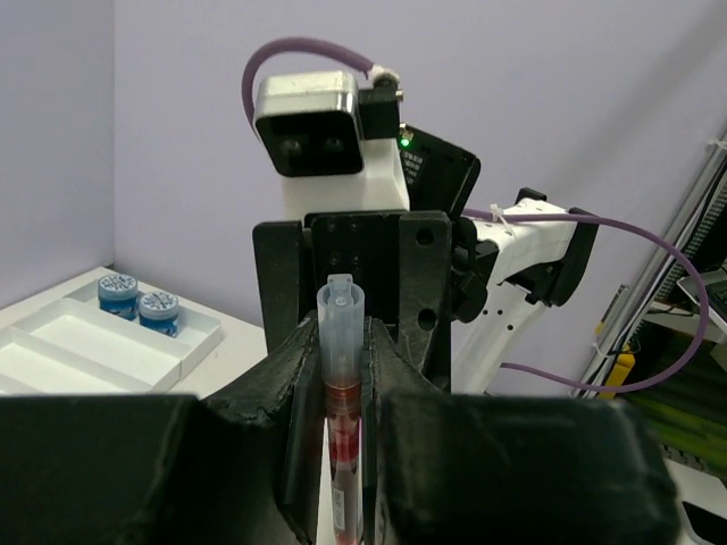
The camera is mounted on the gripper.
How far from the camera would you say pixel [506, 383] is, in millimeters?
Estimated at 860 millimeters.
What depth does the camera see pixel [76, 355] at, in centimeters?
Roughly 68.5 centimeters.
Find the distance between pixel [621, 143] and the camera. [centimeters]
It's 65.1 centimeters away.
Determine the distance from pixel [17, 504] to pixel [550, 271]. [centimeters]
That's roughly 53.0 centimeters.
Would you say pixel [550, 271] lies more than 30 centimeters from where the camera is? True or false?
true
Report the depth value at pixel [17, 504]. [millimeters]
29 millimeters from the camera.
